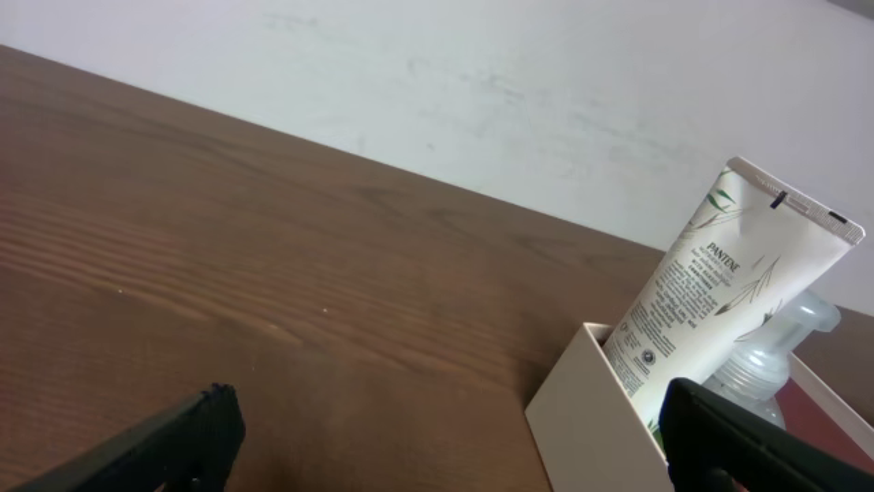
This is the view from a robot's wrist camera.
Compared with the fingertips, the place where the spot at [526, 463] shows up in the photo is lower.
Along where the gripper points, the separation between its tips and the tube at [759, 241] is 11.4cm.
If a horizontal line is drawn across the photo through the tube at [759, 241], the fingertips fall below it.
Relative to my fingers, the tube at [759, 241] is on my right.
